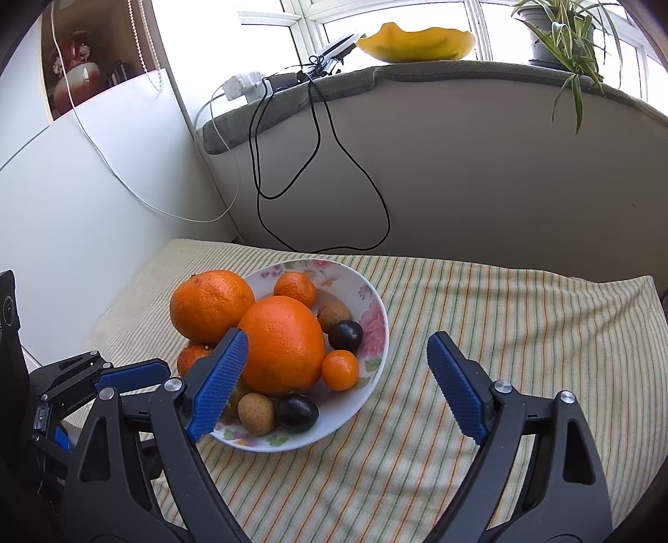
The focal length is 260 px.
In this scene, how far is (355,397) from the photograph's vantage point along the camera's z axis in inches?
5.48

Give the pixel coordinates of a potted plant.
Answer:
(560, 37)

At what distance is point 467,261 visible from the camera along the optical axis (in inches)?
17.16

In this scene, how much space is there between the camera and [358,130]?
0.360 metres

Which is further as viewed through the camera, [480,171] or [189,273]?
[189,273]

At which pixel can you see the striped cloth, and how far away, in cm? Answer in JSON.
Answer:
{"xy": [501, 334], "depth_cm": 16.4}

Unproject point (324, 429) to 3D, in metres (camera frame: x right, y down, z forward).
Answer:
(-0.006, 0.096, 0.126)

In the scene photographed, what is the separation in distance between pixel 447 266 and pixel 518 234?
240 mm

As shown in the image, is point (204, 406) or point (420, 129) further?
point (420, 129)

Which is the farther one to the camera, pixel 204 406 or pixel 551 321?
pixel 551 321

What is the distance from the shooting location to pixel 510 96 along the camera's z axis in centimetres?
22.5

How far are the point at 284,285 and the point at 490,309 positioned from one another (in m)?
0.174

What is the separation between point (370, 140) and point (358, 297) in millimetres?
274

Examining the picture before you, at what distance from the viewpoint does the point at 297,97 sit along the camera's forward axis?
13.87 inches

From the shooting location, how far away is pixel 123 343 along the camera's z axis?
0.891ft

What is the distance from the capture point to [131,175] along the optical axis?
1.277 feet

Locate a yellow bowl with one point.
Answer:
(417, 42)

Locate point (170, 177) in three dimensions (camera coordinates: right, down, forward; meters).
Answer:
(-0.378, -0.198, 0.479)

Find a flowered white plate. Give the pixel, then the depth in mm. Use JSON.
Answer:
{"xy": [370, 296], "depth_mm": 195}

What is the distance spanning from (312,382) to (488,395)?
4.37 inches

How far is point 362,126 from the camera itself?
13.90 inches
